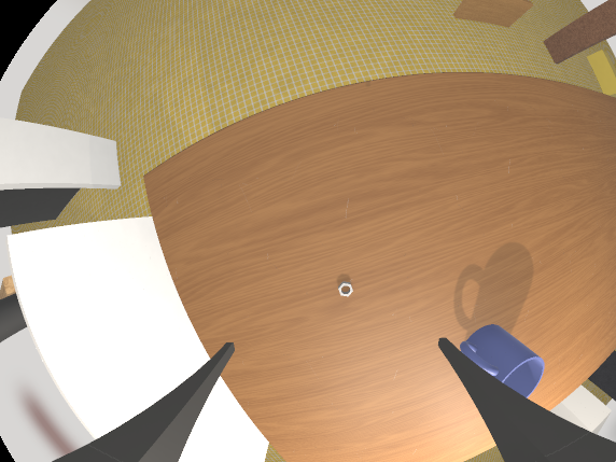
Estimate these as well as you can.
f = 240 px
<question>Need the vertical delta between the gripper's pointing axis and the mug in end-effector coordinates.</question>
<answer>Down: 7.4 cm.</answer>
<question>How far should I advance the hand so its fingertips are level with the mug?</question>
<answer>6.1 cm.</answer>
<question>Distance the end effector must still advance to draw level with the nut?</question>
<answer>12.2 cm.</answer>
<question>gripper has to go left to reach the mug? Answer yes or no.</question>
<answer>No.</answer>
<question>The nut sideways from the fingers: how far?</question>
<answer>Right: 1.0 cm.</answer>
